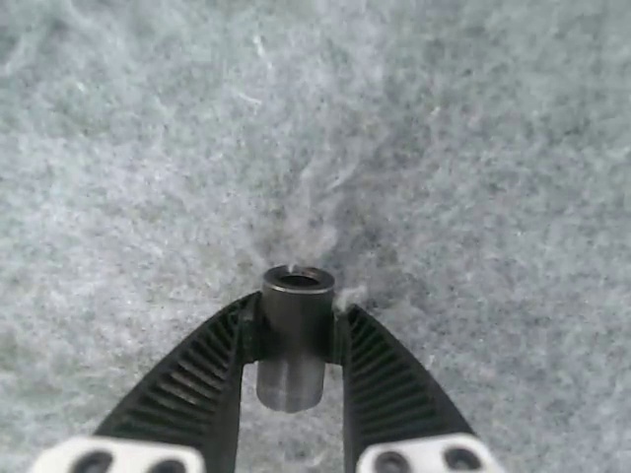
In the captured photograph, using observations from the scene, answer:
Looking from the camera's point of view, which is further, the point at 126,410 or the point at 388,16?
the point at 388,16

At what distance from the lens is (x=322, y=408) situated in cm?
14.2

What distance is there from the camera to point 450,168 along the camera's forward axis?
0.415 feet

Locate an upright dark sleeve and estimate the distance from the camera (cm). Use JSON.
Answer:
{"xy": [297, 340], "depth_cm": 11.4}

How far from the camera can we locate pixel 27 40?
11.7 cm

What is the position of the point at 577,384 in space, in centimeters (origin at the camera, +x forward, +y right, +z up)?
(14.3, 8.1, -4.7)

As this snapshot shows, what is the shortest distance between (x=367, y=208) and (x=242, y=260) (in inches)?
1.58

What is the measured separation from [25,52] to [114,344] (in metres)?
0.086

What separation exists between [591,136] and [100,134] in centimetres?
13.7

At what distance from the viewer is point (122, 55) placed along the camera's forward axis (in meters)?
0.119

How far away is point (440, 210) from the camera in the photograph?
0.129m

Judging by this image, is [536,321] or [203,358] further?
[536,321]

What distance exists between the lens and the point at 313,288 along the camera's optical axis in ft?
0.370

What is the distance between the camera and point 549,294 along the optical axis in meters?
0.136

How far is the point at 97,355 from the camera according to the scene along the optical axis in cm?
13.8

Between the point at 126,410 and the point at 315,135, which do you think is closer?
the point at 126,410

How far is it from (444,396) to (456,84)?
0.267 feet

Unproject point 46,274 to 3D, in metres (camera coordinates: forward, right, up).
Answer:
(0.132, -0.082, -0.011)
